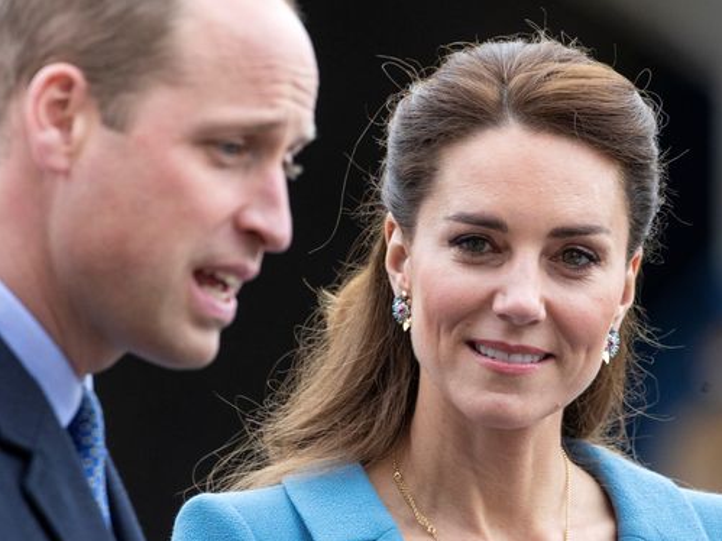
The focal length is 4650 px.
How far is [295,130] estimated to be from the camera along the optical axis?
16.6 feet

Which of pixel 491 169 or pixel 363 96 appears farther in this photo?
pixel 363 96

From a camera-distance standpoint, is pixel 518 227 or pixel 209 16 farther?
pixel 518 227

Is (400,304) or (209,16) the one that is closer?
(209,16)

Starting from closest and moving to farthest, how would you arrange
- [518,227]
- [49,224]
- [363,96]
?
[49,224]
[518,227]
[363,96]

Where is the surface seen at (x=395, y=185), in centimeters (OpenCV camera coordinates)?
(5, -13, 735)

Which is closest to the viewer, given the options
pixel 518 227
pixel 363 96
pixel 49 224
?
pixel 49 224

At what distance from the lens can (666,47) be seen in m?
24.8

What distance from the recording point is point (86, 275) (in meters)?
4.78

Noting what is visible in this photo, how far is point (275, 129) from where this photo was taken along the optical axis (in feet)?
16.3

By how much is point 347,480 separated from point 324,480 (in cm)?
4

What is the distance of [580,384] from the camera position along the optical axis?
277 inches

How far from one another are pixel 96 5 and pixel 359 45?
23.6m

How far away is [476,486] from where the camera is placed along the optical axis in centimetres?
724

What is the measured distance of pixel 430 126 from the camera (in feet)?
23.9

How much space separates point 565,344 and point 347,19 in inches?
841

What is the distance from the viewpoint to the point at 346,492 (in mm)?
7231

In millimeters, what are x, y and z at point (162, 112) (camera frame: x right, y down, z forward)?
(-204, -163, 4777)

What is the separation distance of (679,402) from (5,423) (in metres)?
17.3

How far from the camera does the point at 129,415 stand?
29.6 m

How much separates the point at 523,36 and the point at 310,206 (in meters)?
21.3

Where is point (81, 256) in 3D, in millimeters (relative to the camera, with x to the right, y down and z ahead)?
(-286, -14, 4766)

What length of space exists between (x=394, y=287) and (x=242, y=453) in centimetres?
91
